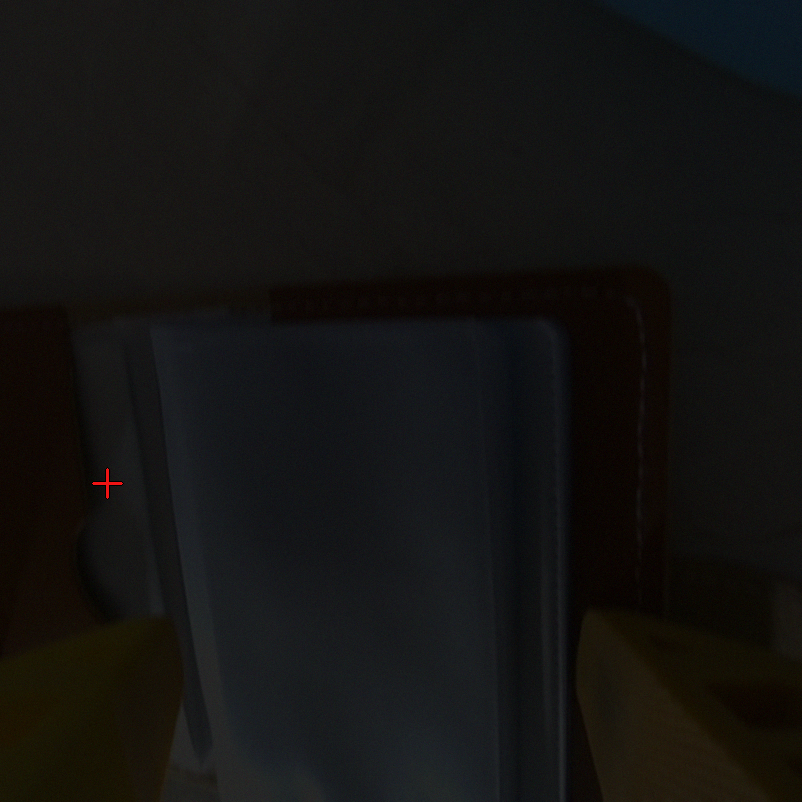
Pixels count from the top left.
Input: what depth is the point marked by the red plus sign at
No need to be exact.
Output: Its depth is about 5 in.
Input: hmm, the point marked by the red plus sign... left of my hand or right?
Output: Should be left.
